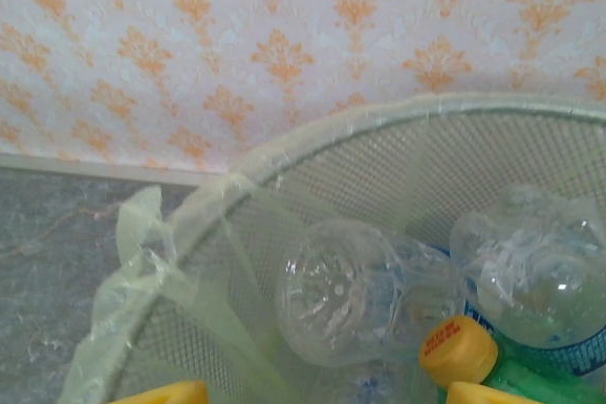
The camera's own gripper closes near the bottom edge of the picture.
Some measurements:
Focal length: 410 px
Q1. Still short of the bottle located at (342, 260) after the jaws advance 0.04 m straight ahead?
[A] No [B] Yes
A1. B

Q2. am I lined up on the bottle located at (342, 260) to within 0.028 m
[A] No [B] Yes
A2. B

